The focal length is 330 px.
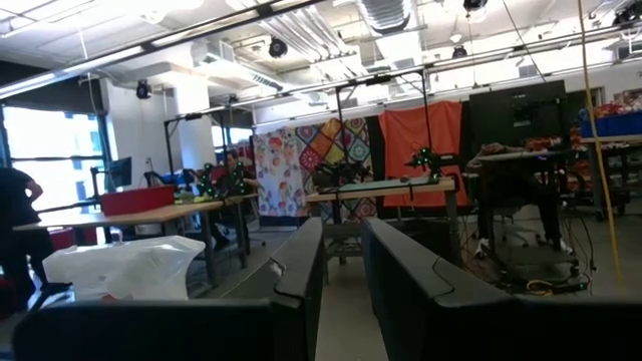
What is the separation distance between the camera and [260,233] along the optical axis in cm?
507.7

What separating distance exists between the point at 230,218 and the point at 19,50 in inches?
131.77

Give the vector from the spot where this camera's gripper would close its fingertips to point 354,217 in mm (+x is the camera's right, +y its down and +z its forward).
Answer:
(380, 404, 3550)

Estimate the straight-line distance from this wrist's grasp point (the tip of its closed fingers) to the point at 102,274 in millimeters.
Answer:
148

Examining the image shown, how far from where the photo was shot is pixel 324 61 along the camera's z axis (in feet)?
17.180

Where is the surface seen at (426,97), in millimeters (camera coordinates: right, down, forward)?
(1557, -1182, 4742)

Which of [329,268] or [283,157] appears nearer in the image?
[329,268]

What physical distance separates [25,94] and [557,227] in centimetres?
640.5

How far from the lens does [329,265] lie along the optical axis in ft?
11.674

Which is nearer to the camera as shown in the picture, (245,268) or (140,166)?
(245,268)

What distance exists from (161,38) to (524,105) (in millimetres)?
3621

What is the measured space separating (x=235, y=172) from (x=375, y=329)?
8.120 feet

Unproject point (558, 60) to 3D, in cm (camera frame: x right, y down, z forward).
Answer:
(317.0, -157.3, 429.8)

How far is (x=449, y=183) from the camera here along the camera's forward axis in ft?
7.926

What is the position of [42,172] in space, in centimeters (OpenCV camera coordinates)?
(-372.6, -8.2, 435.5)

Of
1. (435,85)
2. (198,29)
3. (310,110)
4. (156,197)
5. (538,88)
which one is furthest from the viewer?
(310,110)

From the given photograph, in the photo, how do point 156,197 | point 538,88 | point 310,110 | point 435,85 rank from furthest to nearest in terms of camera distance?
1. point 310,110
2. point 435,85
3. point 156,197
4. point 538,88

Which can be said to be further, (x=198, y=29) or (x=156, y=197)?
(x=198, y=29)

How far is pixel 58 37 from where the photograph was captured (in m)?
3.853

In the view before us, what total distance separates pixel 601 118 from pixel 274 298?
373.1 centimetres

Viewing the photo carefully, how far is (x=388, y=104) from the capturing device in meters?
4.905

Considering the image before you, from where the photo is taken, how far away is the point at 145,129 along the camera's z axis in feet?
17.119

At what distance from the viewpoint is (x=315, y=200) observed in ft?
8.761

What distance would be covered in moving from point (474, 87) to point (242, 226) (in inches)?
144.15

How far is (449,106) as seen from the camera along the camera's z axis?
174.66 inches

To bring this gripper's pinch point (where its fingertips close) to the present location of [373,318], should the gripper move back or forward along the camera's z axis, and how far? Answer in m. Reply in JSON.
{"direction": "forward", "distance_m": 2.175}

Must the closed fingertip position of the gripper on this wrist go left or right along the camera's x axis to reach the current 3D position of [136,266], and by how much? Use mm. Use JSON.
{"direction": "left", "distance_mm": 108}
